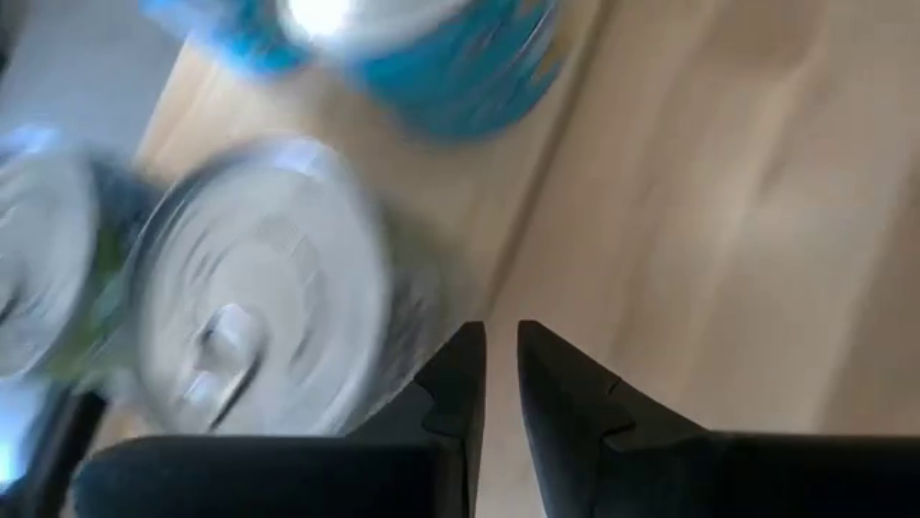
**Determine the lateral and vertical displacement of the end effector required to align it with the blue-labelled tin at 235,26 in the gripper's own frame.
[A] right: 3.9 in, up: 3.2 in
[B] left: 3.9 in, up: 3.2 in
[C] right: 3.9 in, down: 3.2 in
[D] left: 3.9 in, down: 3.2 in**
B

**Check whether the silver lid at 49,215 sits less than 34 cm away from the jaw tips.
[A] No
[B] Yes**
B

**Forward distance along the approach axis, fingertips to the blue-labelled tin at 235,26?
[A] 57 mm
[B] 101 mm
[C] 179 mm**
B

